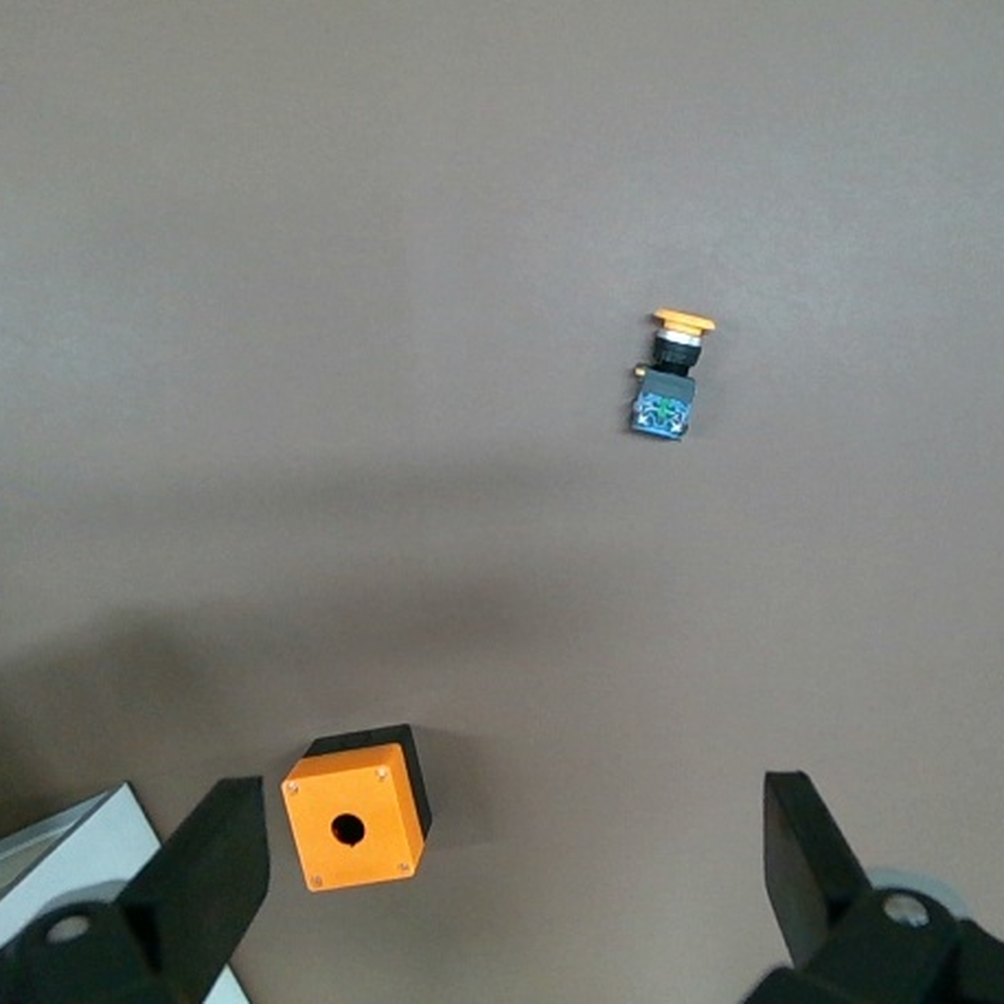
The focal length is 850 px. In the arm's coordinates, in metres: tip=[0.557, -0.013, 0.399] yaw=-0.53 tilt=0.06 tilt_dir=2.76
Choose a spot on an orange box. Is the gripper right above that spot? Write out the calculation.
Orange box: at (354, 794)
Spot straight below the gripper: (585, 495)
Gap right in the picture ≈ -0.148 m
Gap up in the picture ≈ -0.183 m
Picture right, in the arm's axes = (cos(yaw), sin(yaw)) = (cos(-0.53), sin(-0.53)) = (0.863, -0.506)
Picture up, in the arm's axes = (-sin(yaw), cos(yaw)) = (0.506, 0.863)
Move = gap right × picture right + gap up × picture up = -0.148 × (0.863, -0.506) + (-0.183) × (0.506, 0.863) = (-0.220, -0.083) m
Goal = tip + move = (0.557, -0.013) + (-0.220, -0.083) = (0.337, -0.096) m
Distance to move = √((-0.220)² + (-0.083)²) = 0.235 m
Lined up (within 0.02 m)? 0.235 ≥ 0.02, so no
